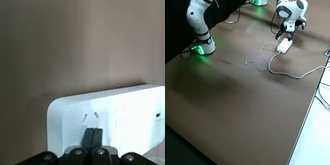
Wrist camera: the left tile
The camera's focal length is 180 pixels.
Prompt: how far is it the surface at 76,125 to the surface at 84,59
Response: 70 mm.

Prompt: the depth at the surface at 84,59?
Response: 188 mm.

Prompt: Give me the range from the camera to the surface at 111,152.
Response: 119 mm.

